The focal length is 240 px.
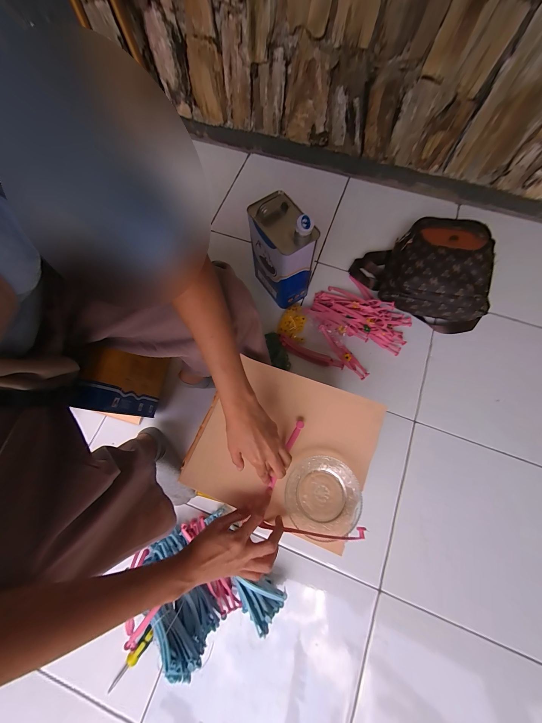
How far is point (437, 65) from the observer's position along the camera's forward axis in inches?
22.64

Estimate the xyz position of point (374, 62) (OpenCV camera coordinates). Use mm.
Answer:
(267, -771, 623)

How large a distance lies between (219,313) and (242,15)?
896mm

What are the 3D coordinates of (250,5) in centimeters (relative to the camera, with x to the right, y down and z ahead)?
(-5.3, -89.4, 60.8)

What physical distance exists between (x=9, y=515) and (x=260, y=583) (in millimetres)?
476

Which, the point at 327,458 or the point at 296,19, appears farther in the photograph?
the point at 296,19

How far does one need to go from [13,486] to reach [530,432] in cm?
102.1

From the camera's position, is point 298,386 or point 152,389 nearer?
point 298,386

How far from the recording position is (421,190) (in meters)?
0.822

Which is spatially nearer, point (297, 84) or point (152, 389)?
point (152, 389)

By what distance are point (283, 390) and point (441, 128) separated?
0.902 meters

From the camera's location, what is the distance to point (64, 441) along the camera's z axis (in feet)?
1.086

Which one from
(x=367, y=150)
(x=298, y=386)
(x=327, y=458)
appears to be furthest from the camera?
(x=367, y=150)

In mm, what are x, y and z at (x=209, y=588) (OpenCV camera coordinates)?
(-130, 486, 517)

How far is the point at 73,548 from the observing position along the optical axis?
0.918ft

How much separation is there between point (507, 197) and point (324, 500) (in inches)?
41.80

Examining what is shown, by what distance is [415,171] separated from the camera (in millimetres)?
788

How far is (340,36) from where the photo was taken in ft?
2.003

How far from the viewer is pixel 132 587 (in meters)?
0.269

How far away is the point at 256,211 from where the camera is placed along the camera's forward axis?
549 mm

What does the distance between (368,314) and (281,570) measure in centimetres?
66.5

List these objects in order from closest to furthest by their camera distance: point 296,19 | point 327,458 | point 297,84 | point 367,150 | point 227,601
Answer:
point 327,458
point 227,601
point 296,19
point 297,84
point 367,150

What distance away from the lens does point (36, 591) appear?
23.5cm
